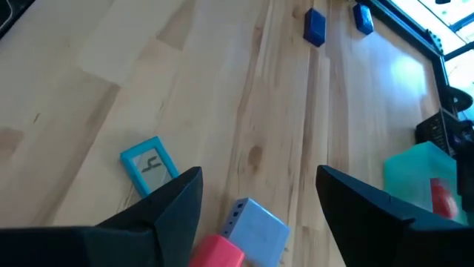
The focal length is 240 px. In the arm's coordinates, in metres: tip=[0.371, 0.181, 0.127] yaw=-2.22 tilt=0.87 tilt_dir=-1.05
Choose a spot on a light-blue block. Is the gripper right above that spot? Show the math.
Light-blue block: pixel (255, 231)
Going straight down, the gripper lands at: (191, 207)
Offset right in the picture: about 0.057 m
Offset up in the picture: about -0.020 m
Picture right, in the arm's axes = (cos(yaw), sin(yaw)) = (cos(-2.22), sin(-2.22)) = (-0.605, -0.797)
Picture up, in the arm's axes = (-sin(yaw), cos(yaw)) = (0.797, -0.605)
Move = offset right * picture right + offset up * picture up = 0.057 * (-0.605, -0.797) + (-0.020) * (0.797, -0.605) = (-0.050, -0.033) m
New position = tip + move = (0.371, 0.181) + (-0.050, -0.033) = (0.321, 0.148) m
Length of the move = sqrt((-0.050)^2 + (-0.033)^2) = 0.060 m
Lined up (within 0.02 m)? 0.060 >= 0.02, so no
